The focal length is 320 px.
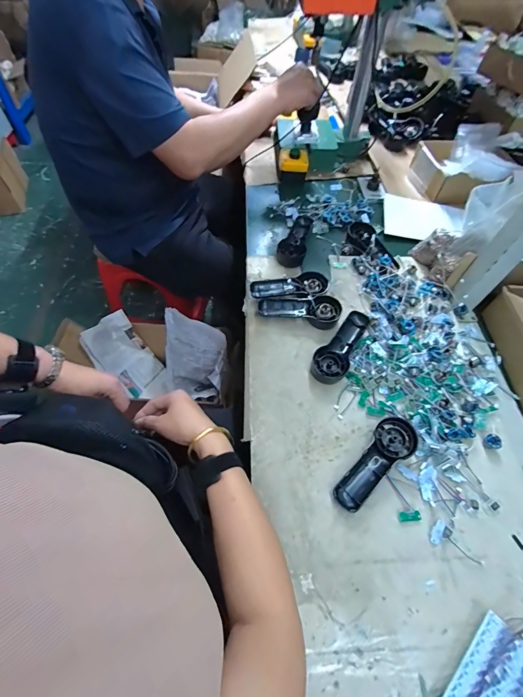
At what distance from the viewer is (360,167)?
90.9 centimetres

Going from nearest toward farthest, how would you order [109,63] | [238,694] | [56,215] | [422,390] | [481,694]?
[238,694] < [481,694] < [422,390] < [109,63] < [56,215]

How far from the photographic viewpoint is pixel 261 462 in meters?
0.47

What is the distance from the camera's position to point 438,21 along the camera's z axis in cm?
155.0

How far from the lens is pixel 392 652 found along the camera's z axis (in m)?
0.37

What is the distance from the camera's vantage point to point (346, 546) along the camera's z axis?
1.371ft

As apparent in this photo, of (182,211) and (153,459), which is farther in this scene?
(182,211)

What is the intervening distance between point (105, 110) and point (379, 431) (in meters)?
0.81

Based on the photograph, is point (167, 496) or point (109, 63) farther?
point (109, 63)

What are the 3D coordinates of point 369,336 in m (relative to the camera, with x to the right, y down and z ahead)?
(0.193, -0.022, 0.577)

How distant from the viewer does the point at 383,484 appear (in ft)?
1.50

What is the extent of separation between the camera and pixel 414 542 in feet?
1.39

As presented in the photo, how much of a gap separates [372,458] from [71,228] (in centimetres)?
192.4

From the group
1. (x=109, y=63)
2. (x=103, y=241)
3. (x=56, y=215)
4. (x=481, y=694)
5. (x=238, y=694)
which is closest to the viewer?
(x=238, y=694)

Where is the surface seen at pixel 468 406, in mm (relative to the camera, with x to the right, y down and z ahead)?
(327, 92, 513)

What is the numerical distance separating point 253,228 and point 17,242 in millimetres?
1640

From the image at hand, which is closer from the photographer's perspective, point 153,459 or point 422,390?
point 153,459

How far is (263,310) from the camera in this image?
587 millimetres

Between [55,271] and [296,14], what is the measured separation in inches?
68.44

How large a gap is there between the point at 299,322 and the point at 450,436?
0.30 metres

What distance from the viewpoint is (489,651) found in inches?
14.13

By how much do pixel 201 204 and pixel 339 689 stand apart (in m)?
1.10

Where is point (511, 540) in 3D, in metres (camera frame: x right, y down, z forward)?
(0.336, 0.257, 0.434)
